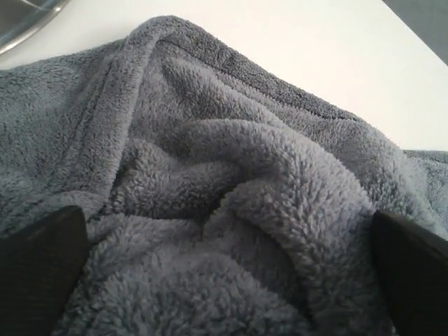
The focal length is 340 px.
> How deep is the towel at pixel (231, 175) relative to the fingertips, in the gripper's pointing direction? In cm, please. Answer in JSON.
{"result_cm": 4.0}
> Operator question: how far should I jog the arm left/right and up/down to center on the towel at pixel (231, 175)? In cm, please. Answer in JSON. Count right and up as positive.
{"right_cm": 0.2, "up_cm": 1.1}
